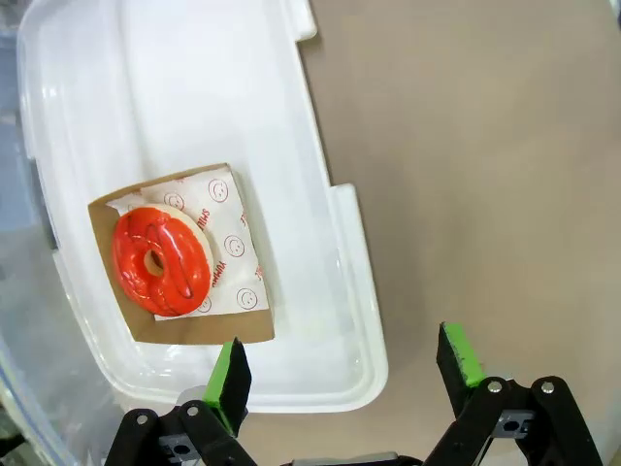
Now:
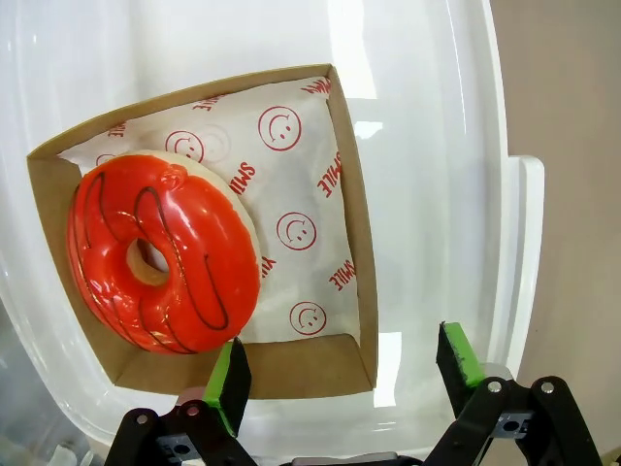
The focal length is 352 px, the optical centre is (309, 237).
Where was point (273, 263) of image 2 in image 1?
[225, 265]
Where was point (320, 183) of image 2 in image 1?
[241, 219]
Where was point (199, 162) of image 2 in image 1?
[180, 209]
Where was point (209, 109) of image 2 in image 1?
[182, 182]
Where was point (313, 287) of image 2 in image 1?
[247, 279]
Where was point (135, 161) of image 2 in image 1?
[145, 210]
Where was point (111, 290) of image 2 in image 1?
[134, 277]
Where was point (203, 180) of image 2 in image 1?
[178, 220]
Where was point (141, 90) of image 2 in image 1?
[149, 168]
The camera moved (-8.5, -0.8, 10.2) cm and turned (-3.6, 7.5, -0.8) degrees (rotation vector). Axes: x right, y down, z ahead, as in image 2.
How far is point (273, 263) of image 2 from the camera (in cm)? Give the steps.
In image 1: (225, 265)
Lens distortion: small
Without the rotation = (225, 265) rotated by (3.6, -7.5, 0.8) degrees = (175, 242)
Shift in x = 175 - 273 = -98 px
Pixels from centre = 175 - 309 = -134 px
Depth = (focal length * move right - pixels from centre * move ahead) / shift = (352 * (-8.5) - (-134) * 10.2) / (-98) = (-2992 - (-1366.8)) / (-98) = -1625.2 / (-98) = 16.6 cm
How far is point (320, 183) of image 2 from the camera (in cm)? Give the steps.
In image 1: (241, 219)
Lens distortion: small
Without the rotation = (241, 219) rotated by (3.6, -7.5, 0.8) degrees = (192, 194)
Shift in x = 192 - 320 = -128 px
Pixels from centre = 192 - 309 = -117 px
Depth = (focal length * move right - pixels from centre * move ahead) / shift = (352 * (-8.5) - (-117) * 10.2) / (-128) = (-2992 - (-1193.4)) / (-128) = -1798.6 / (-128) = 14.1 cm
